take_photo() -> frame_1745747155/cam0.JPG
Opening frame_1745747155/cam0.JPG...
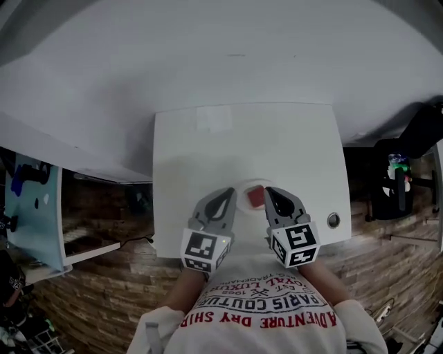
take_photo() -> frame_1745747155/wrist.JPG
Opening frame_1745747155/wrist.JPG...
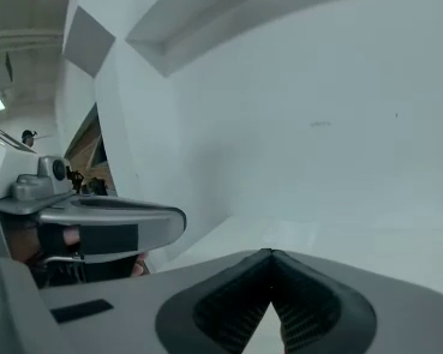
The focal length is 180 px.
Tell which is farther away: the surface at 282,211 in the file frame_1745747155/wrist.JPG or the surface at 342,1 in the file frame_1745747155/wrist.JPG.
Looks like the surface at 282,211 in the file frame_1745747155/wrist.JPG.
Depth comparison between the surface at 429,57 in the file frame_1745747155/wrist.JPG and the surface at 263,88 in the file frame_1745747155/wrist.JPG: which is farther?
It would be the surface at 263,88 in the file frame_1745747155/wrist.JPG.
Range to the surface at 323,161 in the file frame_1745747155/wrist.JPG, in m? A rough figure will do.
Looks like 0.38 m.
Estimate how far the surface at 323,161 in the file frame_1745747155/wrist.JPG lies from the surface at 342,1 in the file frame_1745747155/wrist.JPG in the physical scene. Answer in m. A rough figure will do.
About 0.38 m.
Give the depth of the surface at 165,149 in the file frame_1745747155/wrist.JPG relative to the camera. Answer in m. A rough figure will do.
0.74 m.
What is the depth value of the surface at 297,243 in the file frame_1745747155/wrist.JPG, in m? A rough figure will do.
Around 0.41 m.
